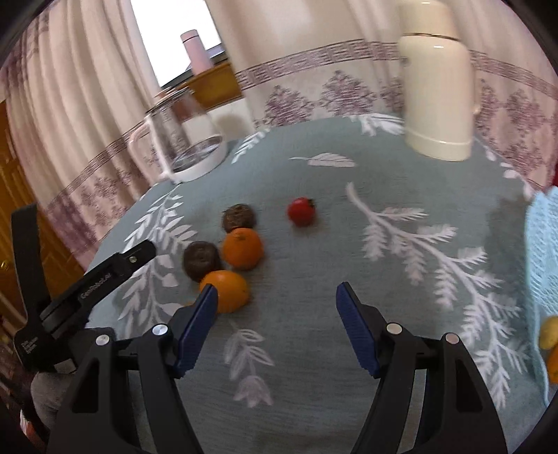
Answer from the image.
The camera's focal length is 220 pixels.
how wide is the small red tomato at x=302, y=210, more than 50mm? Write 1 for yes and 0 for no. 0
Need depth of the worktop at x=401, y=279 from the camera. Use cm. 14.3cm.
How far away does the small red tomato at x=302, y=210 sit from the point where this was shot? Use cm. 21.1cm.
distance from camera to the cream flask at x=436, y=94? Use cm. 18.0cm.
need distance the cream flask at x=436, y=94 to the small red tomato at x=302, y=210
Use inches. 9.7in.
